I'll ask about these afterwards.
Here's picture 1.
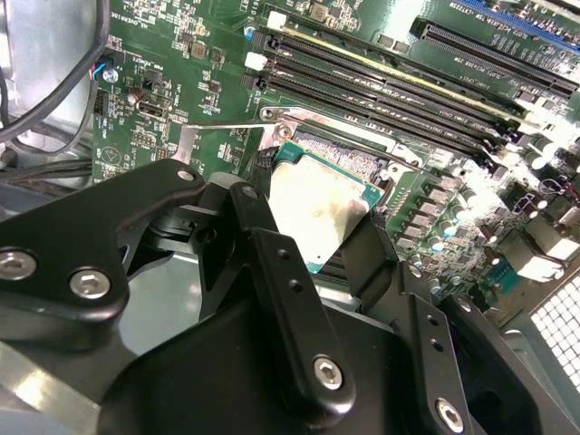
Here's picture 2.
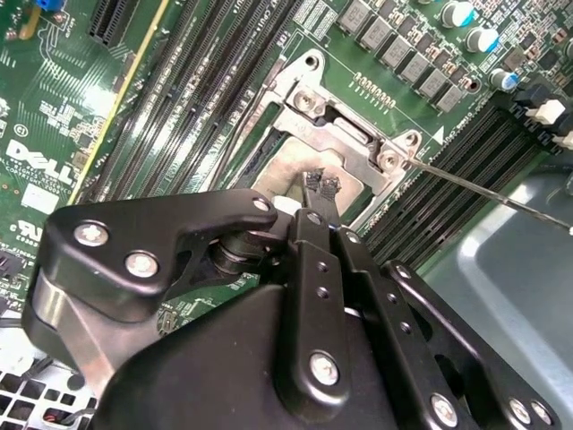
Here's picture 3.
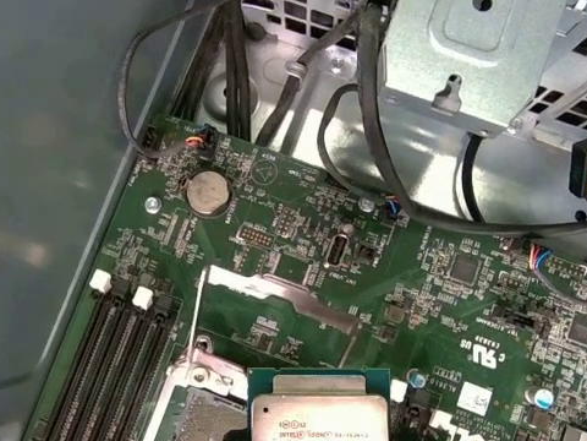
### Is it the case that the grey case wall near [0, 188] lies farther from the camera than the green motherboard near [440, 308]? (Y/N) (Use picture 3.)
N

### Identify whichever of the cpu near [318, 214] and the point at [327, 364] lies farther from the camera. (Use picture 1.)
the cpu near [318, 214]

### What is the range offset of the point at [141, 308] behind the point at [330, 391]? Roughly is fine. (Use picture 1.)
16 cm

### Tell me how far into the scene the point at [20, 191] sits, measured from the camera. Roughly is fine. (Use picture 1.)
25 cm

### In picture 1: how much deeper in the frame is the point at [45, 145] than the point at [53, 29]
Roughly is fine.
4 cm

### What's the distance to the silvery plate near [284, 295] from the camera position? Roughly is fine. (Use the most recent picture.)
22 cm

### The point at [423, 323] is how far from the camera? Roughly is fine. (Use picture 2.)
11 cm

